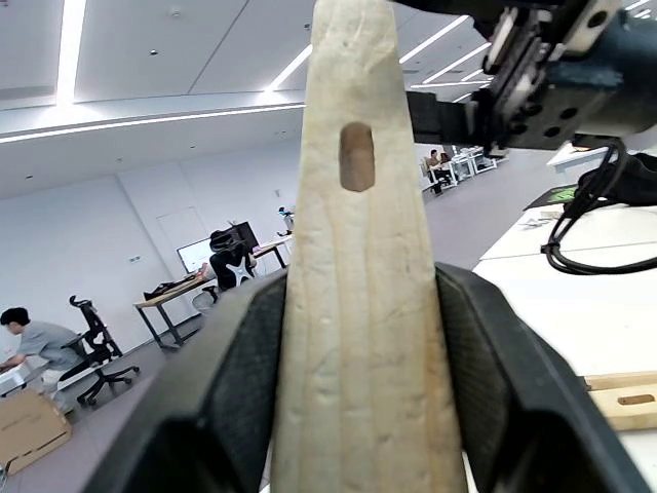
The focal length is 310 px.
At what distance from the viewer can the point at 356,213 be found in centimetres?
8.9

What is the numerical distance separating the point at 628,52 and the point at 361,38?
129 millimetres

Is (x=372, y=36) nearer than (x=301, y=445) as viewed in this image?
No

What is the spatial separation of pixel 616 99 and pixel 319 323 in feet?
0.60

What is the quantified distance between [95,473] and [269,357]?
0.111ft

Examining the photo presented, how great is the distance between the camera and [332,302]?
79 mm

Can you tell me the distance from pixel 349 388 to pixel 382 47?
0.383ft

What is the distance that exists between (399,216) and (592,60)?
0.443ft

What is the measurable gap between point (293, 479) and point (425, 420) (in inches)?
1.22

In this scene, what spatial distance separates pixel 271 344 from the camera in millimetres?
73

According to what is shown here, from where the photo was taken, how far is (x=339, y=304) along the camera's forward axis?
3.09 inches

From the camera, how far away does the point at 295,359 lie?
7.5 cm

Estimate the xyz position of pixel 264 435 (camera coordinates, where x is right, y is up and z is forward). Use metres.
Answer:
(-0.016, -0.037, 0.066)

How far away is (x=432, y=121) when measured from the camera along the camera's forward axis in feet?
0.53

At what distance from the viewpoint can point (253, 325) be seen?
6.5cm

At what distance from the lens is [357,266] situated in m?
0.08

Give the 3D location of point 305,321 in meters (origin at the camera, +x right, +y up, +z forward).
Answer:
(-0.009, -0.015, 0.078)

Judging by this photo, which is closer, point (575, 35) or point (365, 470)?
point (365, 470)

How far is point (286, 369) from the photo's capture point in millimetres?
74

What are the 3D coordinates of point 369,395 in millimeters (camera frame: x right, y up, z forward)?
(6, -30, 70)
